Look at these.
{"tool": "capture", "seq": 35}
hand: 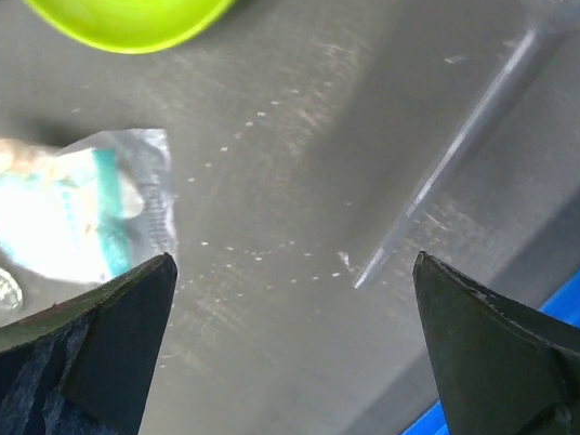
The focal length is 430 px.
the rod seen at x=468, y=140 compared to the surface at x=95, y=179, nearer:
rod seen at x=468, y=140
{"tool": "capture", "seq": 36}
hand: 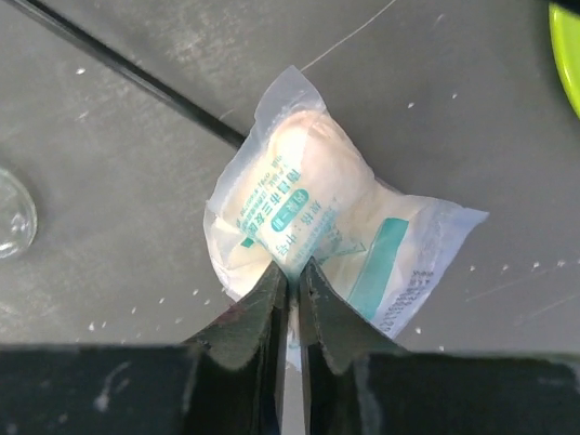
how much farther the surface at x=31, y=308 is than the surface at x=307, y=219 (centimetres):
6.8
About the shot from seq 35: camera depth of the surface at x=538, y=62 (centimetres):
15.5
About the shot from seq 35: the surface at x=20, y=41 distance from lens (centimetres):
23.0
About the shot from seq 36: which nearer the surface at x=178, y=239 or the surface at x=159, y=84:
surface at x=159, y=84
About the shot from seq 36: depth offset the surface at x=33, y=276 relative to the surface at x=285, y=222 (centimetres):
6.1
